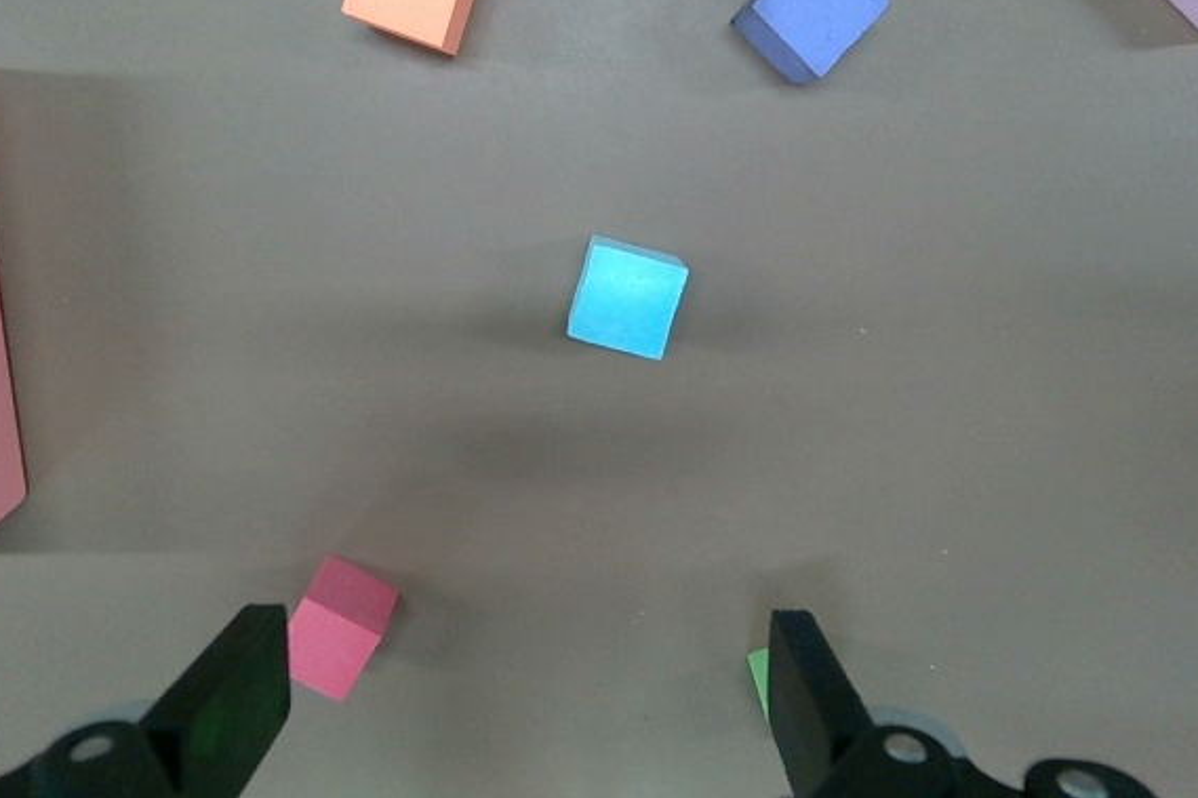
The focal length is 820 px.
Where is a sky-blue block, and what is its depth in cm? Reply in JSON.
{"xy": [630, 287], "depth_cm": 49.9}
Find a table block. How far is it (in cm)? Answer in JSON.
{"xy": [340, 620], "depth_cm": 54.7}
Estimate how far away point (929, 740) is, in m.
0.105
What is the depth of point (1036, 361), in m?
0.576
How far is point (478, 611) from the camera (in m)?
0.610
